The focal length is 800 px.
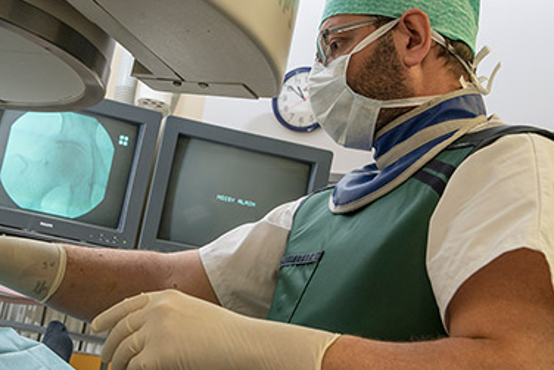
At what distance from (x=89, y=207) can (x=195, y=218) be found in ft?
1.42

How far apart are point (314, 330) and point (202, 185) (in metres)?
2.29

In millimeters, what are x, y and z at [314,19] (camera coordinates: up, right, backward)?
(933, 213, -4490)

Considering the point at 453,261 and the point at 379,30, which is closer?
the point at 453,261

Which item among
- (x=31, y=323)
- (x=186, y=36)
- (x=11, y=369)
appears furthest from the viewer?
(x=31, y=323)

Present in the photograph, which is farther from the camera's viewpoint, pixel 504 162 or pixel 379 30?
pixel 379 30

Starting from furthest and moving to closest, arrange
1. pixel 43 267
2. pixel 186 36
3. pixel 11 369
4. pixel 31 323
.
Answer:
1. pixel 31 323
2. pixel 43 267
3. pixel 11 369
4. pixel 186 36

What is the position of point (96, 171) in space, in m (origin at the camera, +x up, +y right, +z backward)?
(0.05, -0.73, -3.21)

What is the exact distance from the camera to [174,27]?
757 millimetres

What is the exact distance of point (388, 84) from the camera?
1.52 meters

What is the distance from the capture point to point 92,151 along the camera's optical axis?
126 inches

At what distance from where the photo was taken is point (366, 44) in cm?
153

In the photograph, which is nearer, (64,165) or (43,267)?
(43,267)

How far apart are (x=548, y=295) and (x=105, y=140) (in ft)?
8.00

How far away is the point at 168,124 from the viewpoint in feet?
10.8

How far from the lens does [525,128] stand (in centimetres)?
124

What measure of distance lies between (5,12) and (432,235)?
733 millimetres

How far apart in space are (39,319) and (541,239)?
2341 millimetres

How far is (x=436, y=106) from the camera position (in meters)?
1.46

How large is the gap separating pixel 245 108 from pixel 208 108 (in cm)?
21

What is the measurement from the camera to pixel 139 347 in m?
1.06

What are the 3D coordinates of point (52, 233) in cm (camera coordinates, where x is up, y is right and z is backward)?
(-19, -86, -305)

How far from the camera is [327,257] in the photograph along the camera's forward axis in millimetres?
1393
